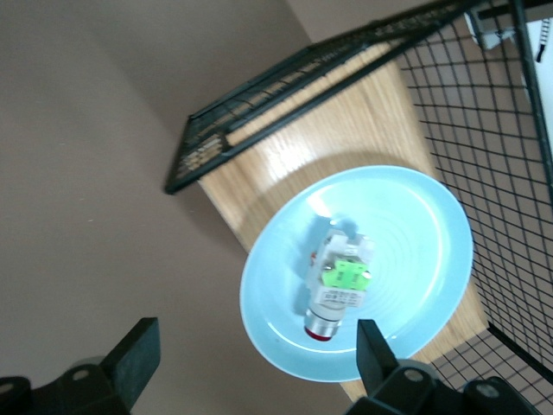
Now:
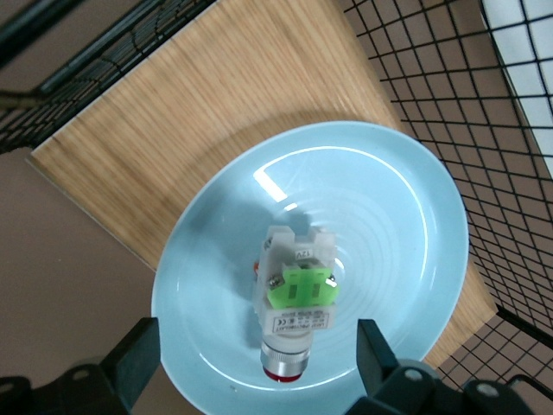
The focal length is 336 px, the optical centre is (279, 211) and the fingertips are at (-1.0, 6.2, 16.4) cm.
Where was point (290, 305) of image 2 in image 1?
[336, 285]
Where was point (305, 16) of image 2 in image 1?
[381, 90]
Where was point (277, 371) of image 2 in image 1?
[315, 330]
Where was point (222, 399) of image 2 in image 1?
[270, 346]
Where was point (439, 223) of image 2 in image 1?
[451, 248]
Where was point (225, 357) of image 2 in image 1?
[277, 317]
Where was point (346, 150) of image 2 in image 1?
[392, 183]
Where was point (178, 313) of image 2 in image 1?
[255, 279]
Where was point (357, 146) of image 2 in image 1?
[401, 182]
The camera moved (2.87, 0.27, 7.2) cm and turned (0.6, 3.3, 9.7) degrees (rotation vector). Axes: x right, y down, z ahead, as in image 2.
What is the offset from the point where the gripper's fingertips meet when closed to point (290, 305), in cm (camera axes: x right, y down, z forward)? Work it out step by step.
In image 1: (336, 285)
Lens distortion: small
Without the rotation = (336, 285) rotated by (-0.6, -3.3, -9.7) degrees = (328, 279)
Disparity in x = 328 − 290 = 38 px
Pixels from centre = 328 − 279 = 49 px
Depth = (focal length × move right − pixels from centre × move ahead) / disparity = (336 × 2.87 − 49 × 7.2) / 38 = (964.32 − 352.8) / 38 = 611.52 / 38 = 16.1 cm
Right of the camera = (x − centre x) × depth / focal length = (290 − 279) × 16.1 / 336 = 0.5 cm
Down from the camera = (y − centre y) × depth / focal length = (305 − 211) × 16.1 / 336 = 4.5 cm
Offset = (right, down, depth) − fingertips = (0.5, 4.5, 16.1) − (-1.0, 6.2, 16.4) = (1.5, -1.7, -0.3) cm
If I closed now, would that point be between the fingertips? maybe
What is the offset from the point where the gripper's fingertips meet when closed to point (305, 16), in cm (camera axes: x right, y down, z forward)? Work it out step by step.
In image 1: (381, 90)
Lens distortion: small
Without the rotation = (381, 90) rotated by (-0.6, -3.3, -9.7) degrees = (339, 82)
Disparity in y = 82 − 16 = 66 px
Pixels from centre = 82 − 211 = -129 px
Depth = (focal length × move down − pixels from centre × move ahead) / disparity = (336 × 0.27 − (-129) × 7.2) / 66 = (90.72 − (-928.8)) / 66 = 1019.52 / 66 = 15.4 cm
Right of the camera = (x − centre x) × depth / focal length = (305 − 279) × 15.4 / 336 = 1.2 cm
Down from the camera = (y − centre y) × depth / focal length = (16 − 211) × 15.4 / 336 = -8.9 cm
Offset = (right, down, depth) − fingertips = (1.2, -8.9, 15.4) − (-1.0, 6.2, 16.4) = (2.2, -15.1, -1.0) cm
If I closed now, would that point be between the fingertips? no
